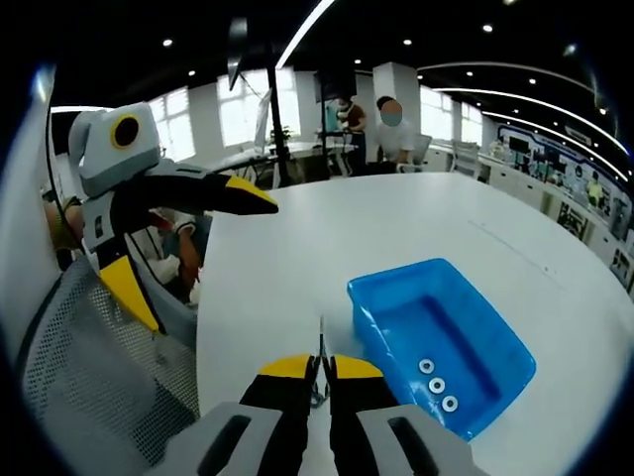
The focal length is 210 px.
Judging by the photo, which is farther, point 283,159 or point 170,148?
point 170,148

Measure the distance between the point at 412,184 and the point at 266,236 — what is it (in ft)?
1.75

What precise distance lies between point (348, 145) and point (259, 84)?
8.939 feet

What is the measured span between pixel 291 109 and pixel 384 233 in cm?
422.6

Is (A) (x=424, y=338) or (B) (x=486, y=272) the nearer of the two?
(A) (x=424, y=338)

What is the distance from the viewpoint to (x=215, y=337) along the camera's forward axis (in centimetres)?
19.9

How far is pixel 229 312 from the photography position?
23.1cm

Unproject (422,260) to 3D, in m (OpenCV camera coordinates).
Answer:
(0.157, 0.012, 0.296)

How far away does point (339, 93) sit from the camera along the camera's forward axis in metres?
1.43

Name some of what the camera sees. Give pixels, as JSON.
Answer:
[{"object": "tweezers", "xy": [322, 347]}]

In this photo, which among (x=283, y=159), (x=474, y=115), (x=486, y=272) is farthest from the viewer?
(x=474, y=115)

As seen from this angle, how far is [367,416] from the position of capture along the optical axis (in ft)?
0.16

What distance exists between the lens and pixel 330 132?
65.07 inches

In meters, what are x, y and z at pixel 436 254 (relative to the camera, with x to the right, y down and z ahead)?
(0.190, 0.003, 0.305)

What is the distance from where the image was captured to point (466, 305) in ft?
0.56

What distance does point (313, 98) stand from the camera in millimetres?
3447

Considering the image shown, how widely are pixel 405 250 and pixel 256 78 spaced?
4423mm

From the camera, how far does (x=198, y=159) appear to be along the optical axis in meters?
3.31
